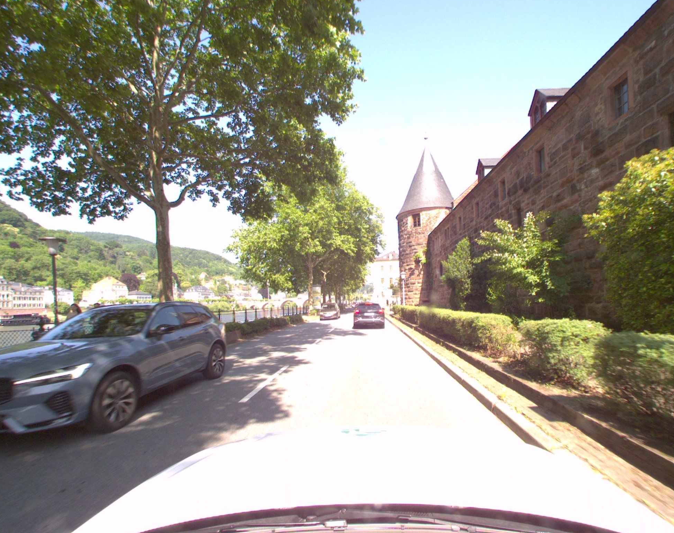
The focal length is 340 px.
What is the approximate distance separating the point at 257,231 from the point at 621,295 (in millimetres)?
34636

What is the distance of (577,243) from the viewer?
39.4 feet

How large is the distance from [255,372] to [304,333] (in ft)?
32.1

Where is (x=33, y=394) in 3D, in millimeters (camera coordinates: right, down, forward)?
(-3514, 1489, 4099)

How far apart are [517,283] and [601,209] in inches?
172

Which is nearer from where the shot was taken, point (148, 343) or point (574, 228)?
point (148, 343)

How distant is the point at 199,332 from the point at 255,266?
38.7 meters

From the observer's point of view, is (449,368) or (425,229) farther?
(425,229)

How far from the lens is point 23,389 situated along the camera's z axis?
13.8ft

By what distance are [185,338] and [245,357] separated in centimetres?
421

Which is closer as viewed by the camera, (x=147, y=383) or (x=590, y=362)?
(x=590, y=362)

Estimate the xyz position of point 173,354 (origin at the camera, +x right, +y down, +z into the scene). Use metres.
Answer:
(-2.66, 1.45, 5.66)

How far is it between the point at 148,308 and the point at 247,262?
129 ft

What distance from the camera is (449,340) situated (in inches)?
371

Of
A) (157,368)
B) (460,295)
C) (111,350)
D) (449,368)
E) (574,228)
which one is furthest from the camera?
(460,295)

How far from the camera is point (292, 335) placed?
1647 centimetres

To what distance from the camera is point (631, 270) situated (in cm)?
718

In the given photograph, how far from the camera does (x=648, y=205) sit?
670 centimetres

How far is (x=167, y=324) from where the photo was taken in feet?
22.2

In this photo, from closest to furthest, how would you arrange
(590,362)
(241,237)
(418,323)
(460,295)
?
(590,362) < (418,323) < (460,295) < (241,237)

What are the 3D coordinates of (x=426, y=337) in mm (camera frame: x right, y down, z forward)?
(3263, 2530, 11683)

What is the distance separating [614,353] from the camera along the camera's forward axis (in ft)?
9.47

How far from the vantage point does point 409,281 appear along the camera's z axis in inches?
1539
